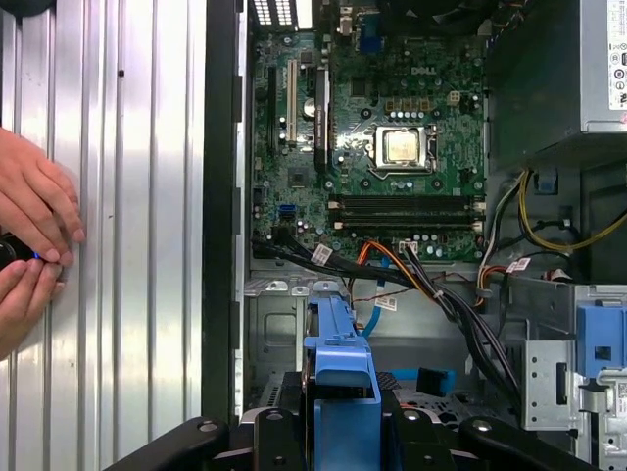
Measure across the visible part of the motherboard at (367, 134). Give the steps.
Physical size ≈ 24.4 cm
Edge pixels: (254, 131), (482, 139)
Apparent size = √((482 − 254)² + (139 − 131)²) = 228 px
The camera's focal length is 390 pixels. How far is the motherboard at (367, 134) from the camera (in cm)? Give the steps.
Depth = focal length × physical size / apparent size = 390 × 24.4 / 228 = 41.7 cm
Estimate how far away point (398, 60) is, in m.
0.415
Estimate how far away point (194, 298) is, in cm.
43.5
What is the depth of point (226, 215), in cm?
25.7
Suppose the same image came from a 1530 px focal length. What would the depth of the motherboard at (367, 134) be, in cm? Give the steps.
Depth = focal length × physical size / apparent size = 1530 × 24.4 / 228 = 163.7 cm
